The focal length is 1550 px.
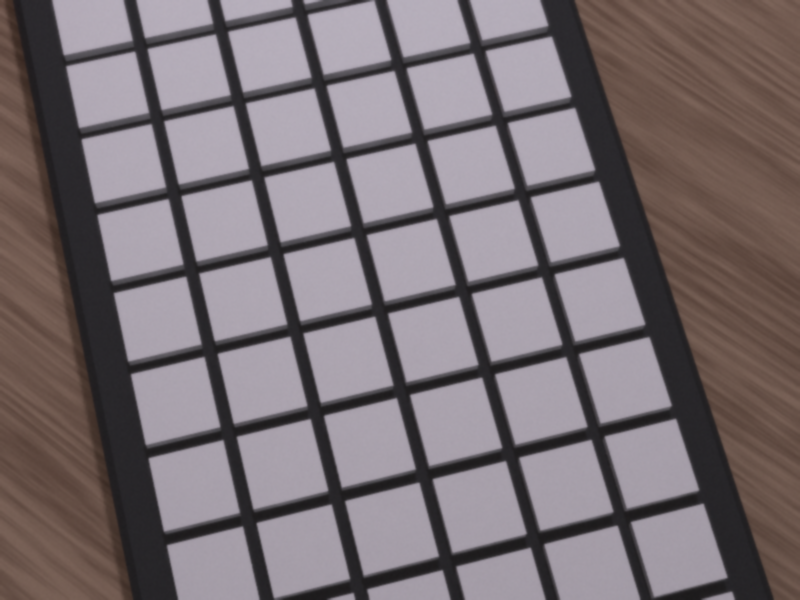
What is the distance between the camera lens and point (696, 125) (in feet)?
1.230

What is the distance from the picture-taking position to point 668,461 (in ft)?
1.083

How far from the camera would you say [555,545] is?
323 millimetres

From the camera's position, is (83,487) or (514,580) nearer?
(514,580)

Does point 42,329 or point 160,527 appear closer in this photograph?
point 160,527

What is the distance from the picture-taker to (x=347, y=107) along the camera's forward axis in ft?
1.166

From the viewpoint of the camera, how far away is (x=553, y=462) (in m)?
0.329

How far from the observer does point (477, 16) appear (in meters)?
0.364

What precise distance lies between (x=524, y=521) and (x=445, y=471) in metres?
0.020

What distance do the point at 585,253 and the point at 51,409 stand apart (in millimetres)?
124

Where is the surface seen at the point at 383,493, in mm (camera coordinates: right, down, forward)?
(-3, 41, 326)

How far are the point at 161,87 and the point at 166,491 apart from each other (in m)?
0.094

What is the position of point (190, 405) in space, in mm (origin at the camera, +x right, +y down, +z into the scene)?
(-45, 23, 331)

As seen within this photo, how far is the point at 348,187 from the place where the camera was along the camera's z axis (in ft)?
1.155

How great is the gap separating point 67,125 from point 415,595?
13.3 centimetres

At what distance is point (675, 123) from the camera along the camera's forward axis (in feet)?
1.231

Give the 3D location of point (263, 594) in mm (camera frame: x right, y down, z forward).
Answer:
(-28, 61, 321)

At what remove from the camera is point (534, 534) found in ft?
1.073

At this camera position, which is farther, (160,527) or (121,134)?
(121,134)

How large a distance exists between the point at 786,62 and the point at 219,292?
0.498 feet

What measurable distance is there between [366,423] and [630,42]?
12.1 cm
